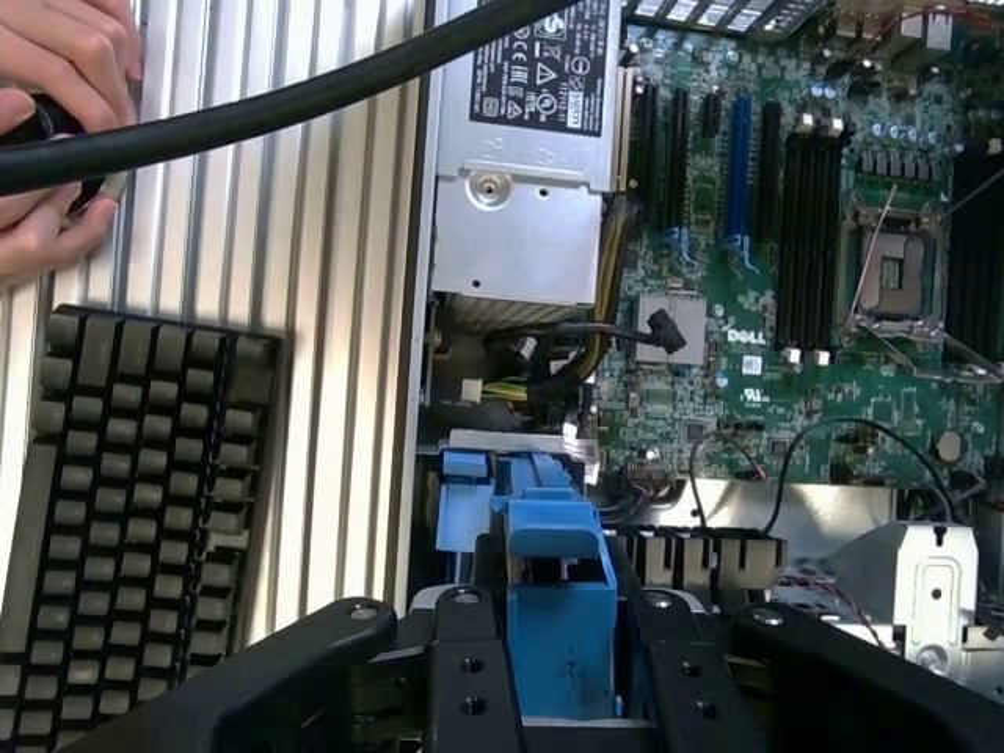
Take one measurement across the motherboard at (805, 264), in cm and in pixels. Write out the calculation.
Real size ≈ 25.8 cm
Edges: (794, 437), (820, 44)
Size in the image = √((820 - 794)² + (437 - 44)²) = 394 px
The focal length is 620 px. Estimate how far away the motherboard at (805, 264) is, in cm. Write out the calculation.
Depth = focal length × real size / size in the image = 620 × 25.8 / 394 = 40.6 cm
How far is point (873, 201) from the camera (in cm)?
40.5
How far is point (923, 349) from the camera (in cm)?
41.3
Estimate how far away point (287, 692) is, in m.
0.085
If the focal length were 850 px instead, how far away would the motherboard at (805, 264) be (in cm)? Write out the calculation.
Depth = focal length × real size / size in the image = 850 × 25.8 / 394 = 55.7 cm
